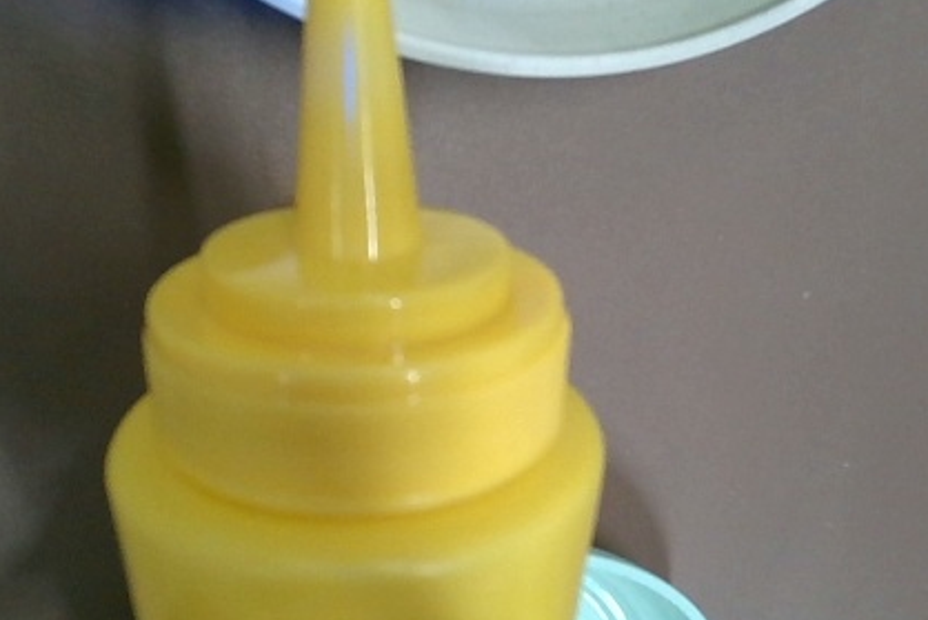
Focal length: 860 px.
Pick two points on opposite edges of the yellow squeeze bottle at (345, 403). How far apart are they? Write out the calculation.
Actual size ~ 5.1 cm
Opposite edges: (146, 372), (602, 445)
Size in pixels = sqrt((602 - 146)**2 + (445 - 372)**2) = 462 px
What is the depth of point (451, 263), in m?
0.08
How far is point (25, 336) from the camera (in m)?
0.15
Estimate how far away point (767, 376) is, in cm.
22.7
